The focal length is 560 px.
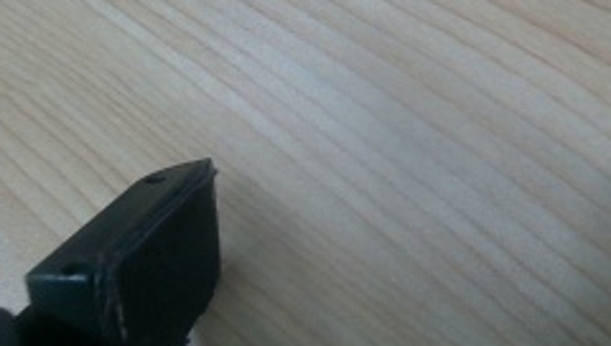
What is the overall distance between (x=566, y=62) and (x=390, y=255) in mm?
62

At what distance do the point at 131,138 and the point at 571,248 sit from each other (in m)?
0.098

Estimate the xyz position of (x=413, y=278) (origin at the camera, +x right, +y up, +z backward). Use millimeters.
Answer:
(22, -21, -109)

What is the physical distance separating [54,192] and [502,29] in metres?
0.109

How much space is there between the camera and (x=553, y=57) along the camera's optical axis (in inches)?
4.88

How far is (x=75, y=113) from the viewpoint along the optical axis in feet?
0.438

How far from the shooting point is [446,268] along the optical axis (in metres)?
0.109

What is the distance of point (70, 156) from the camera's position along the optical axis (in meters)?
0.132

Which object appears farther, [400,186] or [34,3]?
[34,3]

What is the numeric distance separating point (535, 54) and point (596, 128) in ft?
0.076

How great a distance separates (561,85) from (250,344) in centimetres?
8.8

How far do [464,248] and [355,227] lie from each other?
0.023m

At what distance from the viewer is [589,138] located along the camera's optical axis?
0.114 m

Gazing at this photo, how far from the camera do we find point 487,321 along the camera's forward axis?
0.340 ft

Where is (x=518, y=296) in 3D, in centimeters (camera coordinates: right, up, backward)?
(4.2, -2.4, -10.5)

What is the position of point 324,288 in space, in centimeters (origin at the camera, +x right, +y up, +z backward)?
(0.4, -2.3, -11.1)

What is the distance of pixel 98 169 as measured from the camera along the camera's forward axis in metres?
0.130

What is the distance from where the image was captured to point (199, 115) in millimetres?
129

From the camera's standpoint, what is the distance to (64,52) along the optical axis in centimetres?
14.0

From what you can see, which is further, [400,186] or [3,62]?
[3,62]
